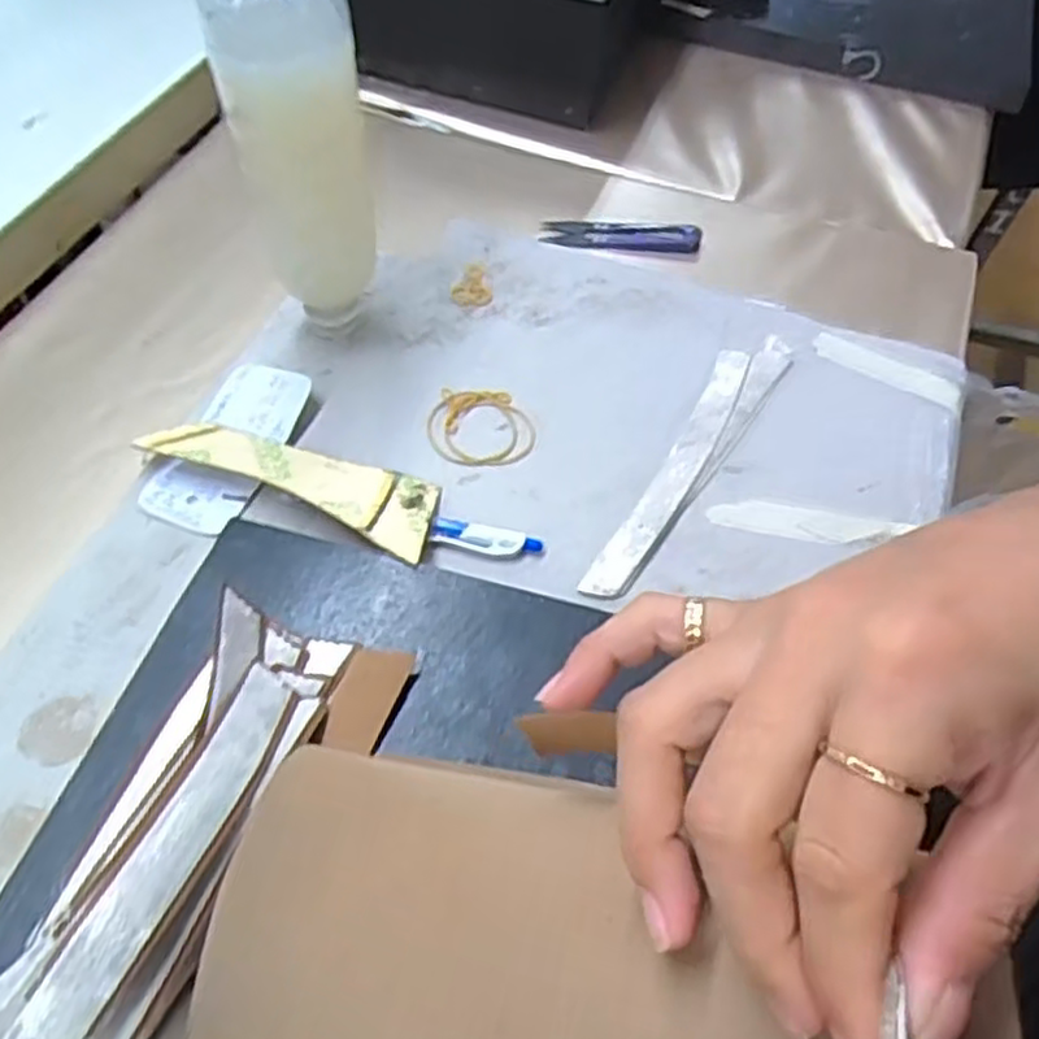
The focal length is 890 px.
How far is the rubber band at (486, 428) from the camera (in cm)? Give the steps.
Opposite edges: (426, 429), (535, 430)
True size ≈ 5.9 cm
Size in pixels = √((535 - 426)² + (430 - 429)²) = 109 px
Depth = focal length × true size / size in pixels = 890 × 5.9 / 109 = 48.2 cm
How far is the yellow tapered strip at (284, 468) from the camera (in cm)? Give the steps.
Opposite edges: (145, 435), (424, 553)
True size ≈ 15.2 cm
Size in pixels = √((424 - 145)² + (553 - 435)²) = 303 px
Depth = focal length × true size / size in pixels = 890 × 15.2 / 303 = 44.6 cm
